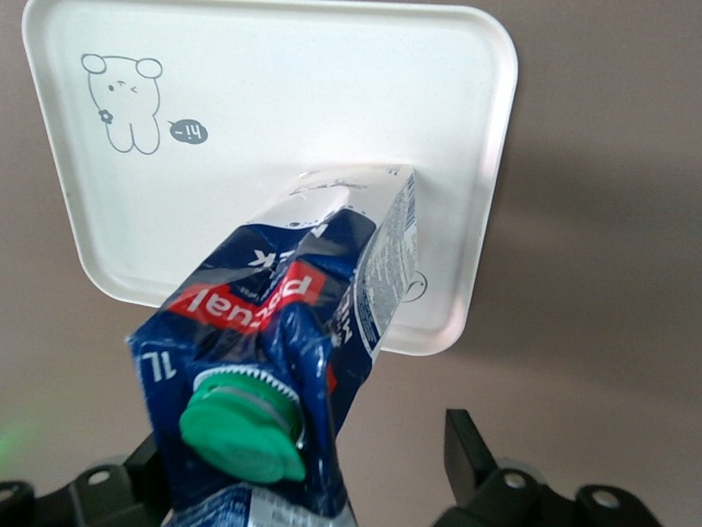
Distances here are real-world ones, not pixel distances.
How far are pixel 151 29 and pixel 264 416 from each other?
266 mm

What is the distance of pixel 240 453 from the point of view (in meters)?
0.103

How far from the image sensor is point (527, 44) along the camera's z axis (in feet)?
0.733

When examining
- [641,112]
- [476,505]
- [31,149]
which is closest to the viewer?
[476,505]

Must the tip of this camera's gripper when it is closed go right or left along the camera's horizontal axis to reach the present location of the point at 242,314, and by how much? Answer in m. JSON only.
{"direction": "left", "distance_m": 0.019}

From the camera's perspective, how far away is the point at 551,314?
286mm

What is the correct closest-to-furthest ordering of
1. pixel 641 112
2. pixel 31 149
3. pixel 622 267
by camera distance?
pixel 641 112 → pixel 622 267 → pixel 31 149

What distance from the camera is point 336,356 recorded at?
0.362 ft

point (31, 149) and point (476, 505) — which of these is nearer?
point (476, 505)

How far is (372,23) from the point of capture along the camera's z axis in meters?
0.234

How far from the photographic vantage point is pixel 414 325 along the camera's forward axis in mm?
307

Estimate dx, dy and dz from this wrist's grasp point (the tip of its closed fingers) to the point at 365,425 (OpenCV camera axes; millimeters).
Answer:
(21, 78, 201)

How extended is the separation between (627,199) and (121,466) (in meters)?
0.274

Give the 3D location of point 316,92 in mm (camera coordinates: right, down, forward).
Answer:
(-23, -104, 256)

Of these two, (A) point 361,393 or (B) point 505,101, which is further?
(A) point 361,393

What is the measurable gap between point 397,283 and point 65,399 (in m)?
0.429

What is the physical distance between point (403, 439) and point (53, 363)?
13.94 inches

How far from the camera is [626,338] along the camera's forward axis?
28.1 centimetres

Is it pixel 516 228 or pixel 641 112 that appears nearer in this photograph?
pixel 641 112

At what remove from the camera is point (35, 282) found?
1.244 feet

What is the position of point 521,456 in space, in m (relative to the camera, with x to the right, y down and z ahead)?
(0.137, 0.156, 0.344)

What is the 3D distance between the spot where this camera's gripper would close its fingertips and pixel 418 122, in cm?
17.5

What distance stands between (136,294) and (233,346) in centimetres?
29.4

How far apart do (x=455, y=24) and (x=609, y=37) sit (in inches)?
3.06

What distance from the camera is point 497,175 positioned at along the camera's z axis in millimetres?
255

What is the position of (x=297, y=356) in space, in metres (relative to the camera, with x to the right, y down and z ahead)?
(-0.013, 0.021, 0.100)

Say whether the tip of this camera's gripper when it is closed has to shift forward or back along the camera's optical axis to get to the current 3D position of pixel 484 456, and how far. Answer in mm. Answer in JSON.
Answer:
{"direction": "back", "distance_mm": 46}
